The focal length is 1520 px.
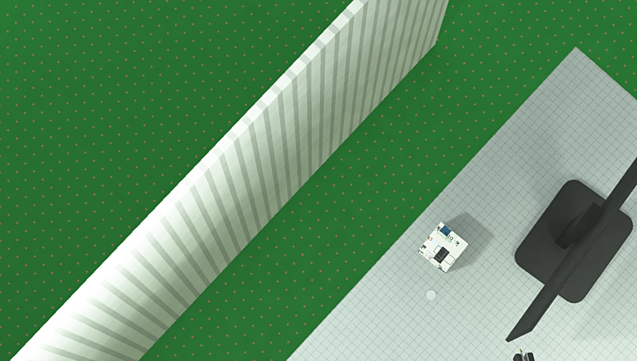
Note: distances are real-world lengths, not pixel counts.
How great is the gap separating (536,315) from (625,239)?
53.3 cm

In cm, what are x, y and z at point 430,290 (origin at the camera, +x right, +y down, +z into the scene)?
(23.2, 22.7, 313.0)

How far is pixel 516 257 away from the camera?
313.4 cm

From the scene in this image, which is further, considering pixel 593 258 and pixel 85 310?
pixel 593 258

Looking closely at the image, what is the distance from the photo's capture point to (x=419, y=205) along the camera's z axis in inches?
158.02

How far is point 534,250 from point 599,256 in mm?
135

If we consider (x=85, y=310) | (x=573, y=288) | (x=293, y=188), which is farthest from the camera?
(x=293, y=188)

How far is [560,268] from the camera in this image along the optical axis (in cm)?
292.1

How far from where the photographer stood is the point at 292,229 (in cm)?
400.2

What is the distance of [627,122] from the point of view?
319.2 cm

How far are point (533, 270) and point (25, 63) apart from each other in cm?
163.1

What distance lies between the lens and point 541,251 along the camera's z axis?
3136mm

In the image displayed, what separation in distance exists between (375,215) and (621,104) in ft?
3.214

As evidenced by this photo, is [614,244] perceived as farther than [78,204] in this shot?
No

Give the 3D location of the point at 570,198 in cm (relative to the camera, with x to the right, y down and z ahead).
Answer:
(52.4, 3.8, 315.5)

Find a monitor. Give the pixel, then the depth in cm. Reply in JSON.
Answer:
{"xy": [563, 236], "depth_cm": 303.4}

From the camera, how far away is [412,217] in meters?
4.008

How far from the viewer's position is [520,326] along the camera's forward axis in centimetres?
284.4
